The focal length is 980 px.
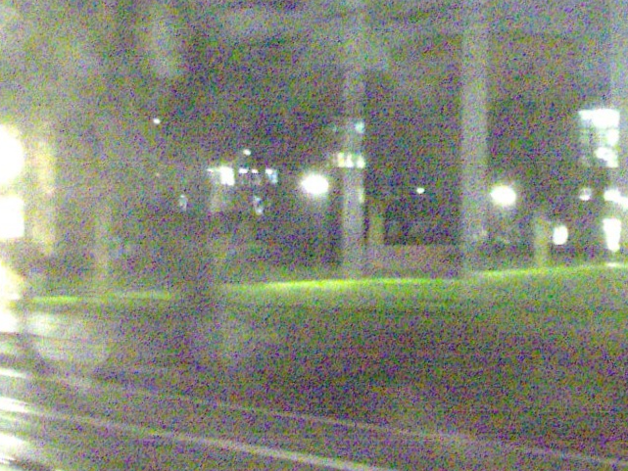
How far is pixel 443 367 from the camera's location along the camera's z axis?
9.63 metres

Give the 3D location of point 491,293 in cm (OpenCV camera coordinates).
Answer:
(474, 151, 2634)

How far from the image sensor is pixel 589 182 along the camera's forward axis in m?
44.5

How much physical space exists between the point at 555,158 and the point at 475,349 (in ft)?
114

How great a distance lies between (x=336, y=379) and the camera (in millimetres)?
10274

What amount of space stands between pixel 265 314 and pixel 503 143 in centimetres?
2542

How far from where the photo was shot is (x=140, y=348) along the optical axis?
50.6 feet

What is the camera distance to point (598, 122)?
46.8 metres

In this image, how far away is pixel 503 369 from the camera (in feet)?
30.1

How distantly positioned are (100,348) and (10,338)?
2451 millimetres

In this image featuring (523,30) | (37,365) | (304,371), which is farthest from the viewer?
(523,30)

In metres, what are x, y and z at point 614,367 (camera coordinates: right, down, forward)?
(2.67, 1.14, 8.76)

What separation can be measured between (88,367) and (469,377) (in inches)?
222

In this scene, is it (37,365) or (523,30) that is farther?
(523,30)

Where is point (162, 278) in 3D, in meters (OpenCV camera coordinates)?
(-6.44, 1.77, 41.19)

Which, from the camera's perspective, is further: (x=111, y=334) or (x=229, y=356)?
(x=111, y=334)

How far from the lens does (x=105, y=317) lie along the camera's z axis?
20621mm

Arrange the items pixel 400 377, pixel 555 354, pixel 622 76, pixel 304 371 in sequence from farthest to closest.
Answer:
pixel 622 76 → pixel 304 371 → pixel 400 377 → pixel 555 354

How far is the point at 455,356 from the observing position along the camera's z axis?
9619 mm

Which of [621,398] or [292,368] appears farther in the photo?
[292,368]

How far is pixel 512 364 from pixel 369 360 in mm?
1561

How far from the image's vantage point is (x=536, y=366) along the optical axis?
361 inches

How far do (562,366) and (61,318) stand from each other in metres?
14.6
